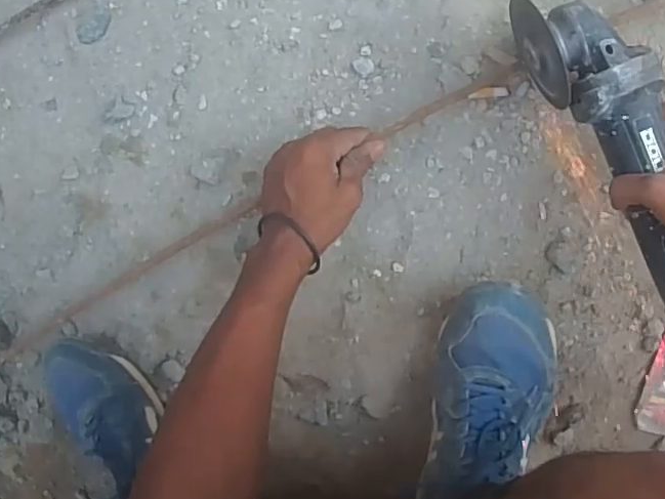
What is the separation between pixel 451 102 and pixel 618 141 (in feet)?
0.520

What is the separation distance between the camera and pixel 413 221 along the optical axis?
553 millimetres

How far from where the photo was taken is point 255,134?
0.549m

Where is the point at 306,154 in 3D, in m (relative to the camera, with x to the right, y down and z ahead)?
(-0.020, -0.070, 0.468)

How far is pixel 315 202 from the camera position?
0.468 m

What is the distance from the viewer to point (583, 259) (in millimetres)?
557

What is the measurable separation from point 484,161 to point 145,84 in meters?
0.313

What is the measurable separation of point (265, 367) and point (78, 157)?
0.930ft

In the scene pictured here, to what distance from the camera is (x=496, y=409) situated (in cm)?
49.4

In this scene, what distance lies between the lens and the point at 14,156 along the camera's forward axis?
0.542m

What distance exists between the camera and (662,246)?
440mm

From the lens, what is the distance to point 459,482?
487mm

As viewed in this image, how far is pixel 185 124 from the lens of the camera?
21.53 inches

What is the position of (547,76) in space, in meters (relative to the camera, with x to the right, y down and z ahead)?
(0.156, -0.129, 0.434)

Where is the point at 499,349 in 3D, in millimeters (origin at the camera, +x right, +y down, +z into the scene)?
(132, 82, 492)

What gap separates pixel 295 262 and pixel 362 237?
109mm

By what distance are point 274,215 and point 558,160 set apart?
10.39 inches
